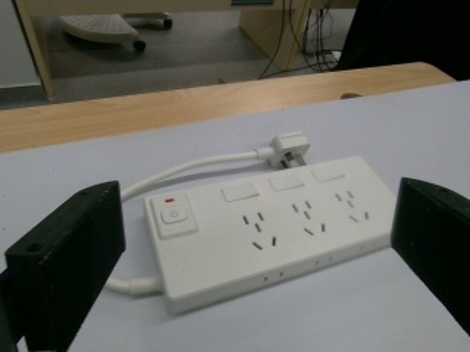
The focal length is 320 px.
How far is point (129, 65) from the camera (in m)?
1.616
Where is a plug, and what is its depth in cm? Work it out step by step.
Location: (290, 144)
Edge pixels: (273, 150), (306, 150)
Size in the image = 306 - 273 = 33 px
True size ≈ 3.4 cm
Distance = focal length · true size / size in the image = 320 · 3.4 / 33 = 33.0 cm
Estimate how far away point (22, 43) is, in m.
1.167
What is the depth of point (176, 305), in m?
0.207
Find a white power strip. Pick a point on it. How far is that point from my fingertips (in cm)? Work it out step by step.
Where the fingertips would meet: pixel (252, 197), depth ≈ 11.4 cm
White power strip: pixel (251, 231), depth ≈ 24.0 cm
Forward = object depth - fingertip depth = 24.0 - 11.4 = 12.6 cm
Right of the fingertips ≈ 1.0 cm
Down from the fingertips ≈ 3.4 cm
Total distance = √(forward² + right² + down²) = √(12.6² + 1.0² + 3.4²) = 13.1 cm
